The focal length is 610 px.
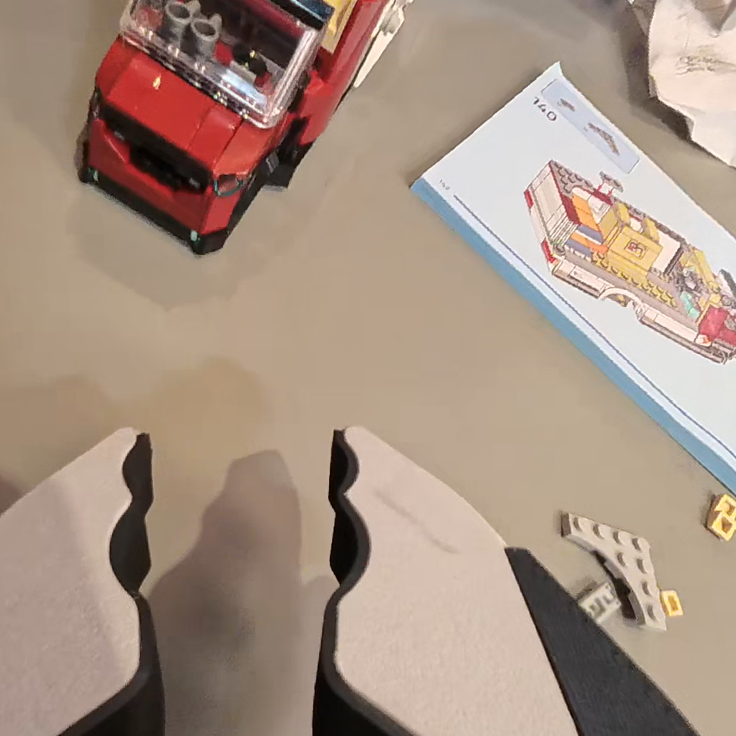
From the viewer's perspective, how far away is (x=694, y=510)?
0.809ft

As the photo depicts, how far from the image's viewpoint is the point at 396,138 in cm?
26.9

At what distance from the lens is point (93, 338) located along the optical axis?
0.164 metres

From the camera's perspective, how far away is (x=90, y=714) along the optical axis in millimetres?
57

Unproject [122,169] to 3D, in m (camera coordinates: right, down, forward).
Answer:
(-0.073, -0.056, 0.179)

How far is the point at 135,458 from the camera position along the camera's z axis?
0.357ft

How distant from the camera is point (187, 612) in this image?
0.140m

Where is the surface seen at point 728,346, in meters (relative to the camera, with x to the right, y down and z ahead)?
(0.145, -0.004, 0.297)

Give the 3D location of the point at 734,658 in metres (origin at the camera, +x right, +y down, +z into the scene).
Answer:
(0.120, 0.100, 0.219)

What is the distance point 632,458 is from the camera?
24.4cm

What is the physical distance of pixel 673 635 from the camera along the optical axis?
0.696 ft

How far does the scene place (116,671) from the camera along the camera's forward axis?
0.063 m
